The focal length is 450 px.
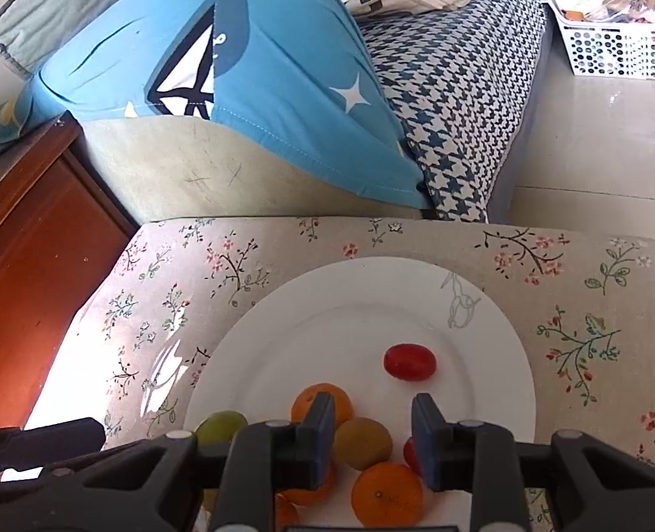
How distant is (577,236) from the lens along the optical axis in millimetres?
245

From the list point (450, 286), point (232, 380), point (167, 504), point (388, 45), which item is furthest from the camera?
point (388, 45)

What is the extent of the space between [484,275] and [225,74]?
0.207m

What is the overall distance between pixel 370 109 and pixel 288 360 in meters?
0.171

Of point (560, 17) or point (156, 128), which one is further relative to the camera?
point (560, 17)

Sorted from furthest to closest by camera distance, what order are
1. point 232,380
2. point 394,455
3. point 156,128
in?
point 156,128 > point 232,380 > point 394,455

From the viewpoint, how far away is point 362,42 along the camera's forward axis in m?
0.276

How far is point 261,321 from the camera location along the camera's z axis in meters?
0.293

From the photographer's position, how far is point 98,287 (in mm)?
448

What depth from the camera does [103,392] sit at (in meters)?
0.342

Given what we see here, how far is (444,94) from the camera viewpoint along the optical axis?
41.6 centimetres

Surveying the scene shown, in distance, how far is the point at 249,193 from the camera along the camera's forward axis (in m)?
0.367

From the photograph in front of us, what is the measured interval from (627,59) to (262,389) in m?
1.071

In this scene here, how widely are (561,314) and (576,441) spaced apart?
163 millimetres

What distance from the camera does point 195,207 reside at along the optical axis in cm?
42.1

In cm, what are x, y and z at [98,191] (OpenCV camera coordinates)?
(-25.2, -8.5, 44.9)

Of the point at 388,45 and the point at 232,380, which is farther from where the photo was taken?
the point at 388,45

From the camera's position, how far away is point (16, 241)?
36.6cm

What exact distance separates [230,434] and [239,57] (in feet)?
0.731

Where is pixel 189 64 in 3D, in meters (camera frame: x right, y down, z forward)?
(-0.095, -0.137, 0.276)

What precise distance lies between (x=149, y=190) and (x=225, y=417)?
28.2 cm

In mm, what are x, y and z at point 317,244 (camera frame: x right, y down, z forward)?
(-8, -16, 328)

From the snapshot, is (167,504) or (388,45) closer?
(167,504)
